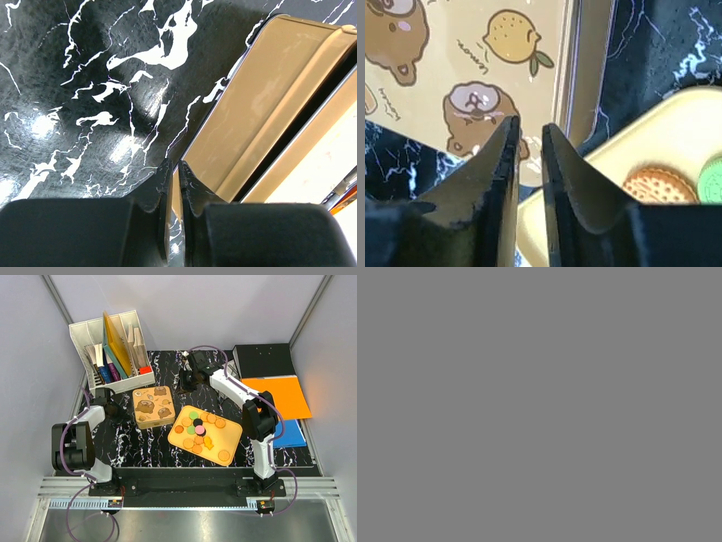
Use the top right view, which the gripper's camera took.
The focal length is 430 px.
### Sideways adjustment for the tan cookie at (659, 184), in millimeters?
77 millimeters right

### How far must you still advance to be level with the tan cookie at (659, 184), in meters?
0.030 meters

